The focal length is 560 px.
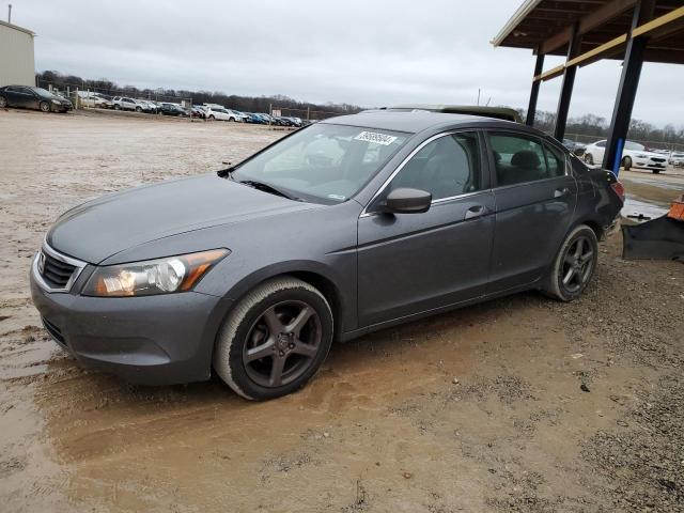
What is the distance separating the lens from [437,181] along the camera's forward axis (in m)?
3.83

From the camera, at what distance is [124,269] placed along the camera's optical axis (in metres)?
2.76

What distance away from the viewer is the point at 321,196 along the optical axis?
3545mm

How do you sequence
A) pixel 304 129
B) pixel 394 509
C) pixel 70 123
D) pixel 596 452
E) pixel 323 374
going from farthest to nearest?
pixel 70 123
pixel 304 129
pixel 323 374
pixel 596 452
pixel 394 509

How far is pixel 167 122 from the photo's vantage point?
128ft

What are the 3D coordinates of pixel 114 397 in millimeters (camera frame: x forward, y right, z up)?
(3100, -1266, -783)

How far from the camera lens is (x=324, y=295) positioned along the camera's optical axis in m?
3.36

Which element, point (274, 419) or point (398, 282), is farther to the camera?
point (398, 282)

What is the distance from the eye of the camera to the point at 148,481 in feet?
8.12

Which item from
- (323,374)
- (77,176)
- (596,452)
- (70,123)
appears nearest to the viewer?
(596,452)

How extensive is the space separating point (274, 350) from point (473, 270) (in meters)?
1.66

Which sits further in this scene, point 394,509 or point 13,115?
point 13,115

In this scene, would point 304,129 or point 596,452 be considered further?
point 304,129

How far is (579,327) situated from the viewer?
179 inches

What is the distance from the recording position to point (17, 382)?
3174 millimetres

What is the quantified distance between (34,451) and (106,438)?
0.31 metres

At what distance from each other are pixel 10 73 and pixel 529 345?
45.1 m

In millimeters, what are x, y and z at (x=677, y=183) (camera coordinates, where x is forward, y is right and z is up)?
(19469, 11732, 2563)

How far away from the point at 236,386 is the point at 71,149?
556 inches

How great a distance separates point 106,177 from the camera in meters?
10.7

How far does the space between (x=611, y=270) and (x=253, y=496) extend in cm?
511

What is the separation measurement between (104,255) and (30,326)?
150 cm

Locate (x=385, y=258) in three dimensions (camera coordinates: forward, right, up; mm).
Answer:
(3449, 269, -10)
